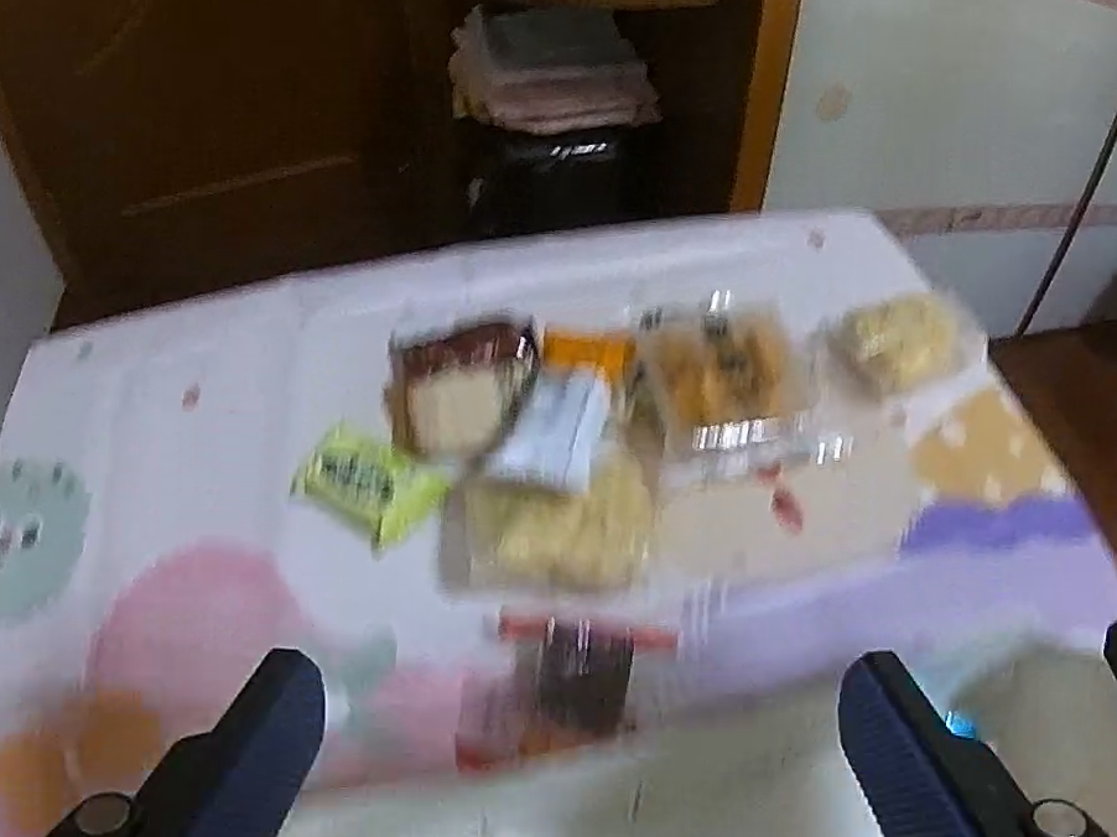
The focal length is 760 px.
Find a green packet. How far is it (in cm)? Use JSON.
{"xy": [353, 473], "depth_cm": 38.0}
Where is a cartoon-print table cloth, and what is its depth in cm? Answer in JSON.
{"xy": [146, 557], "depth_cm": 36.4}
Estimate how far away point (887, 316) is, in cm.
44.1
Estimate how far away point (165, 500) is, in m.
0.39
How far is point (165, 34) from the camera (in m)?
1.11
